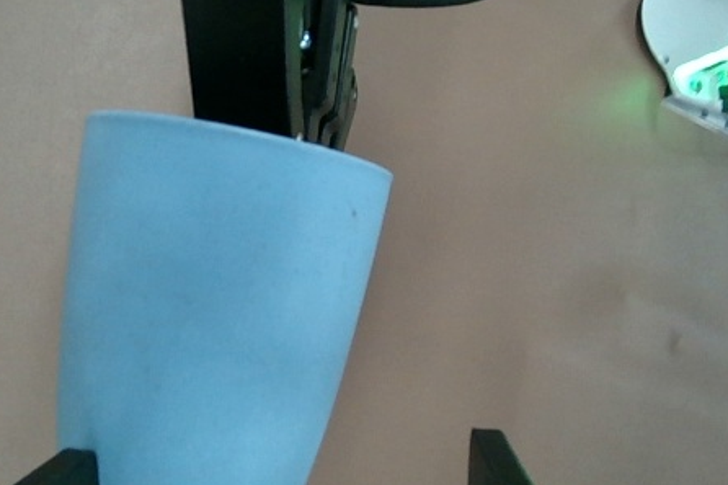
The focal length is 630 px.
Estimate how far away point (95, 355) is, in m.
0.135
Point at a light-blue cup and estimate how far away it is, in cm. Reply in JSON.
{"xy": [224, 240], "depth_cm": 12.6}
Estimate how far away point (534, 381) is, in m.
0.606
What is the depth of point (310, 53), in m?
0.181
